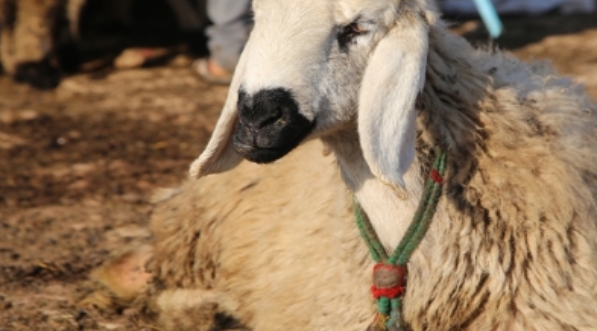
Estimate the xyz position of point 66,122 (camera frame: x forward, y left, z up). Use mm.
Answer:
(12846, 1214, 226)

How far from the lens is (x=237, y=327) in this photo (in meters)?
7.36

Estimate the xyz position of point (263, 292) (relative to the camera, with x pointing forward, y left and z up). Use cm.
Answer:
(715, 10, -37)

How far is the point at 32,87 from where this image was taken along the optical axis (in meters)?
14.3

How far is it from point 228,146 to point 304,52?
0.65 metres

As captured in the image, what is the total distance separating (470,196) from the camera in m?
6.19

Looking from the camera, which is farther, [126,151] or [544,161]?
[126,151]

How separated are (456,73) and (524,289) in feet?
1.91

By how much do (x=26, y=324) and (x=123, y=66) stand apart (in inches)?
302

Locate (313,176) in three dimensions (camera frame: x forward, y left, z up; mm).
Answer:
(7263, -45, -34)

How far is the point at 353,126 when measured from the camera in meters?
5.95

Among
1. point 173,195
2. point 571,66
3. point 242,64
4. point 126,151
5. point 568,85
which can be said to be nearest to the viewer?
point 242,64

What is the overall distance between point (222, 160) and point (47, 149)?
5700 millimetres

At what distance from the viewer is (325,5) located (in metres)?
5.75

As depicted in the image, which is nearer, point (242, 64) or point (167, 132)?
point (242, 64)

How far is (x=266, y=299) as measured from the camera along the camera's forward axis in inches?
278

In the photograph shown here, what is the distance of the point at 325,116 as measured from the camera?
18.6ft

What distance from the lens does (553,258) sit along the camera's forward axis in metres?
6.17

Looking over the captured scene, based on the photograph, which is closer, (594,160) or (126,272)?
(594,160)

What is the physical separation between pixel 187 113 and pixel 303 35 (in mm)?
7299

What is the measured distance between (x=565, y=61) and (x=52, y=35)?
3052mm

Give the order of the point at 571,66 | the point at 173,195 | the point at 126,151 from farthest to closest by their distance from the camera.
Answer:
the point at 571,66
the point at 126,151
the point at 173,195

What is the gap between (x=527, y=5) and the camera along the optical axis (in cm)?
1799
